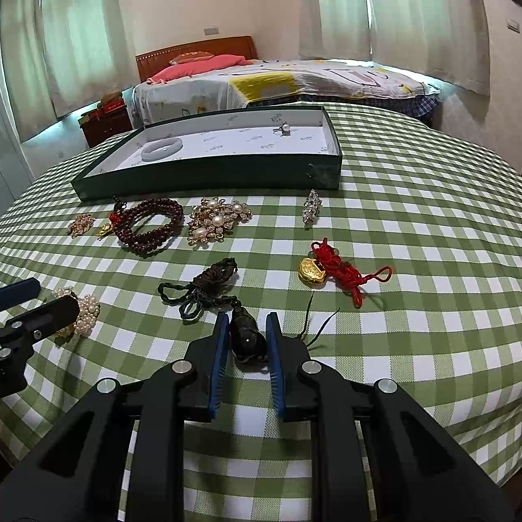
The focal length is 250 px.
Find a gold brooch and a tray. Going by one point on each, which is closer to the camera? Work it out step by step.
Gold brooch: at (213, 216), depth ≈ 19.0 cm
Tray: at (219, 136), depth ≈ 35.1 cm
Comparison: 19.0 < 35.1
Closer: gold brooch
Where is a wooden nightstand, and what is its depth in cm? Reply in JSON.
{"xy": [115, 122], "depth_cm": 171.5}
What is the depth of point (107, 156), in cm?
32.1
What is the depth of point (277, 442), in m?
0.09
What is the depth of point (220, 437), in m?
0.09
